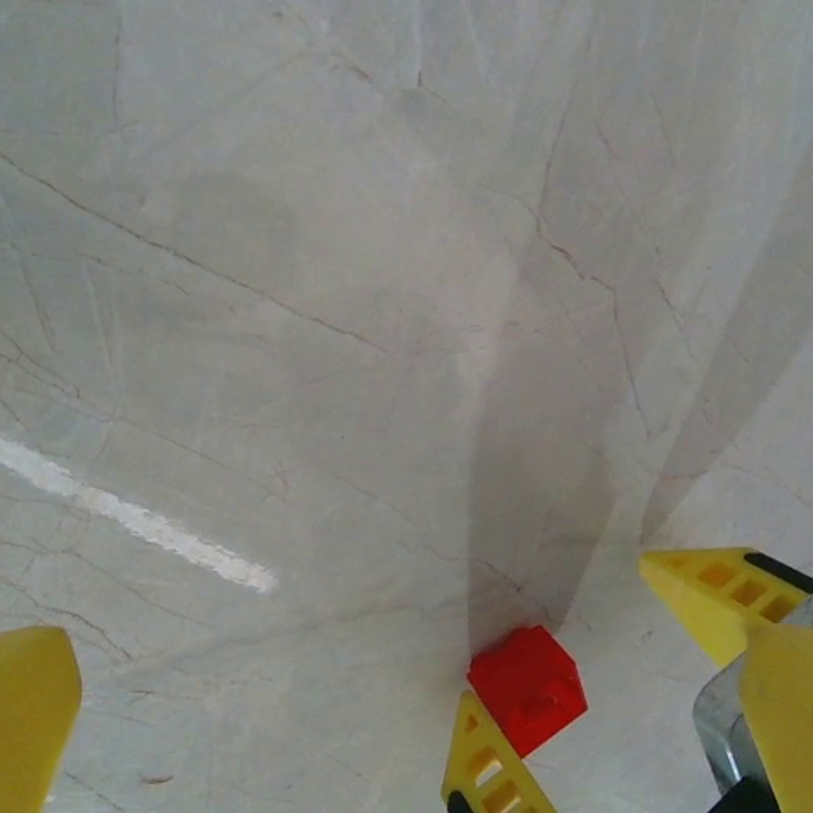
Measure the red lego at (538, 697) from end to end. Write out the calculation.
Actual size ~ 3.3 cm
Opposite edges: (501, 643), (560, 729)
Size in pixels = sqrt((560 - 501)**2 + (729 - 643)**2) = 104 px
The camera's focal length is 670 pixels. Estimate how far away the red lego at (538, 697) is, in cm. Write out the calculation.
Depth = focal length * actual size / size in pixels = 670 * 3.3 / 104 = 21.3 cm
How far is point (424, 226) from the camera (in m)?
0.152
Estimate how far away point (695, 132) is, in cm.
17.6
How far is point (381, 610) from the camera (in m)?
0.200
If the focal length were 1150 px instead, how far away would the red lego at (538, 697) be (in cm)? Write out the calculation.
Depth = focal length * actual size / size in pixels = 1150 * 3.3 / 104 = 36.5 cm
